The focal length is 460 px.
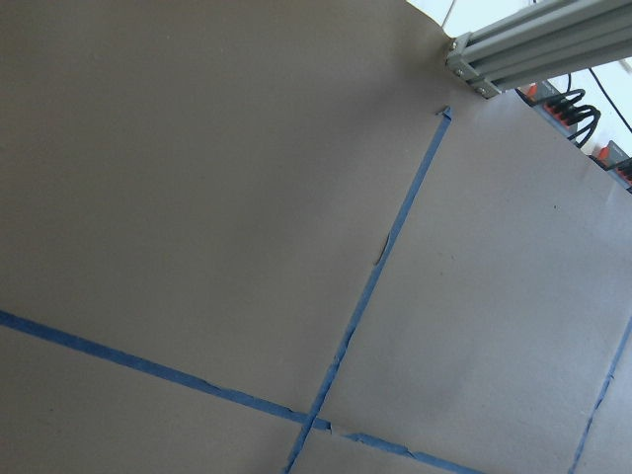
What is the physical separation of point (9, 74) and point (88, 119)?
5.6 centimetres

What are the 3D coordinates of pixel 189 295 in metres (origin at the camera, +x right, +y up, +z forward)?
(-0.105, -0.046, 0.378)

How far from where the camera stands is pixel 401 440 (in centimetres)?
47.8

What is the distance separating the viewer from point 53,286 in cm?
33.8

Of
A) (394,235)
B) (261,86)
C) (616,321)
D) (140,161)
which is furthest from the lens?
(616,321)

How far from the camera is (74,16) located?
33.0cm

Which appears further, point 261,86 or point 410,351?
point 410,351

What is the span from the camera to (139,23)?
0.347 metres

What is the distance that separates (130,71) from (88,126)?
0.053 metres

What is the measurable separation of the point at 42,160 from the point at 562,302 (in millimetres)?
562

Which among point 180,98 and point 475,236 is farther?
point 475,236

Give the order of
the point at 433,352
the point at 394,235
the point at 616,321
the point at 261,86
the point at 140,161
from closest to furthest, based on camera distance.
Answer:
1. the point at 140,161
2. the point at 261,86
3. the point at 394,235
4. the point at 433,352
5. the point at 616,321

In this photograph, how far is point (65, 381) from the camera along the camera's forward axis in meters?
0.346

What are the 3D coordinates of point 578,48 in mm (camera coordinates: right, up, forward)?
(206, 150, 359)

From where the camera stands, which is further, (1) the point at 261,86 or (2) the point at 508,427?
(2) the point at 508,427

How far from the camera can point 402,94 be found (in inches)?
17.44

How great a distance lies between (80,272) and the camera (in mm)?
345

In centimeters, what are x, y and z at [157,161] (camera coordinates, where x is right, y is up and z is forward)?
(-12.5, 6.1, 36.0)

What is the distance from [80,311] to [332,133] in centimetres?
25.5

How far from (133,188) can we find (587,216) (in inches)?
20.33

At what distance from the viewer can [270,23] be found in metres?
0.386

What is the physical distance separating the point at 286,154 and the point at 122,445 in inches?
10.81

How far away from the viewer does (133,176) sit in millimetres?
354
